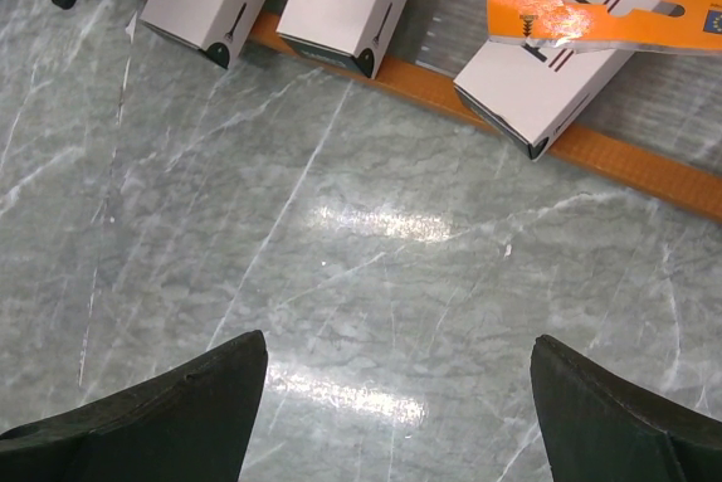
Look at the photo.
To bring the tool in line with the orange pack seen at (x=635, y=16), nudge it right.
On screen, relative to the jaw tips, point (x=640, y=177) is higher.
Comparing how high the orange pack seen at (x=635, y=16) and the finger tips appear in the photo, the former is higher.
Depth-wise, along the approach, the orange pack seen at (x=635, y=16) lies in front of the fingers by 43 mm.
